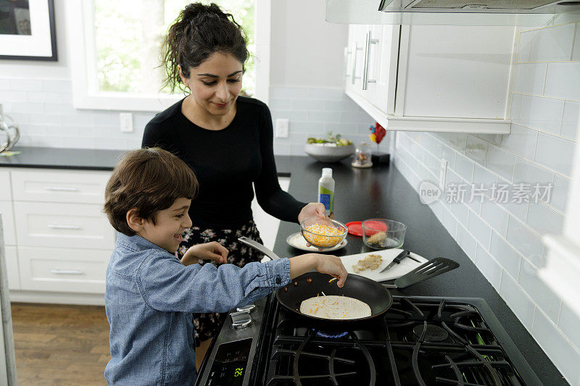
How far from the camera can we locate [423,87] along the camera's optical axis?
1.51 m

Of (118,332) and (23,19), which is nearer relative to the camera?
(118,332)

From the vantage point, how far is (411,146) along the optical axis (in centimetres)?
273

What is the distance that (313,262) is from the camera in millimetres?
1107

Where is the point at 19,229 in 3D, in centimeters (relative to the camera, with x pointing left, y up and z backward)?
(166, -23, -315)

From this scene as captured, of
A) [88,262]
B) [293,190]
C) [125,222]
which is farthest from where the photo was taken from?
[88,262]

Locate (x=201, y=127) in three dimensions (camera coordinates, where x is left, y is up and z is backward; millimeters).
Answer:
(302, 226, -1758)

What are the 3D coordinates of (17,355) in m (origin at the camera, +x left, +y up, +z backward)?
(1.47, -0.88, -2.77)

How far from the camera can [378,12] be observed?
1.28 meters

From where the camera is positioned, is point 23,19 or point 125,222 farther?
point 23,19

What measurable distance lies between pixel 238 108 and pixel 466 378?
3.90 feet

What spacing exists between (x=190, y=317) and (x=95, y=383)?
5.12 feet

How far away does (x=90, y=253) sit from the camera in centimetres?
317

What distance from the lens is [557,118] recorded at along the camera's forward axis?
3.74 feet

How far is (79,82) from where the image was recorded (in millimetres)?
3422

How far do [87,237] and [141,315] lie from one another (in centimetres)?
221

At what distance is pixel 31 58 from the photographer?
11.1 feet

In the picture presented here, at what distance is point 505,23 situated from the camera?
1315mm

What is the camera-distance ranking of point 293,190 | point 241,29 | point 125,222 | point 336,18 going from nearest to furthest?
point 125,222 → point 336,18 → point 241,29 → point 293,190

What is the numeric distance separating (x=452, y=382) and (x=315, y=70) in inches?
107

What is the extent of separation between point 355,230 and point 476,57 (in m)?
0.79

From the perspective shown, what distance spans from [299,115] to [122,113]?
1196mm

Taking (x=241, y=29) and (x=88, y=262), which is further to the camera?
(x=88, y=262)
